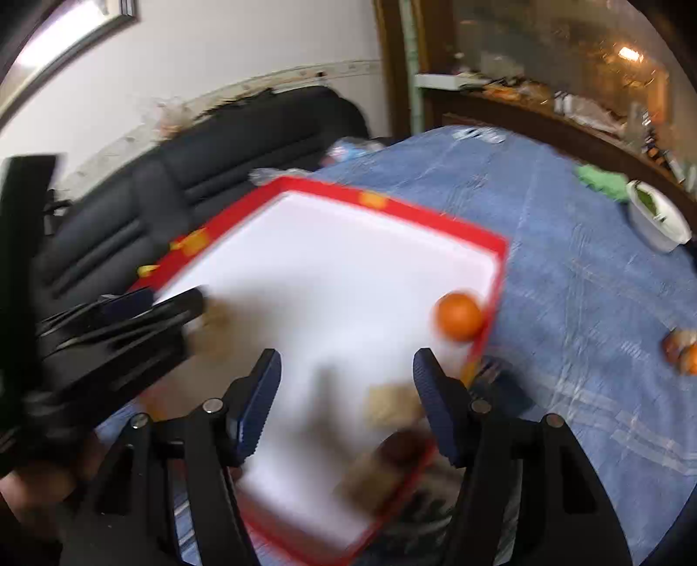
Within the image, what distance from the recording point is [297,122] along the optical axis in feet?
3.13

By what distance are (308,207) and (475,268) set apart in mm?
185

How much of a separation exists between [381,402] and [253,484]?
0.09m

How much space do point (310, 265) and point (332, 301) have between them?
4.4 centimetres

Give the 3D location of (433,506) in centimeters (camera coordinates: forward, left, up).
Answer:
(9.7, -4.5, -11.2)

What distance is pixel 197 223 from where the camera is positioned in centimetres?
85.7

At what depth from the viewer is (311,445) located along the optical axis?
5.04 inches

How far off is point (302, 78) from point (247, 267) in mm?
1276

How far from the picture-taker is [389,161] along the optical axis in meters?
0.37

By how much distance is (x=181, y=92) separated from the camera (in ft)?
2.50

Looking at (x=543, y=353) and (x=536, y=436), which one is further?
(x=543, y=353)

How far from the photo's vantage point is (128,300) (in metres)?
0.15

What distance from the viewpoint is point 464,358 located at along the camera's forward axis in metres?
0.15

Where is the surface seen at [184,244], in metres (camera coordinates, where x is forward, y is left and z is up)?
(0.223, 0.155, 0.042)

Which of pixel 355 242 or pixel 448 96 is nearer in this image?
pixel 355 242

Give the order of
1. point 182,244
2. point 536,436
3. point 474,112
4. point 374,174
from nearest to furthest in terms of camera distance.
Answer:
1. point 536,436
2. point 182,244
3. point 374,174
4. point 474,112

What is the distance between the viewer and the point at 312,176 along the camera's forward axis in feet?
1.14

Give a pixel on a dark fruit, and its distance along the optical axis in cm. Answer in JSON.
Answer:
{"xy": [402, 446], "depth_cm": 10.8}
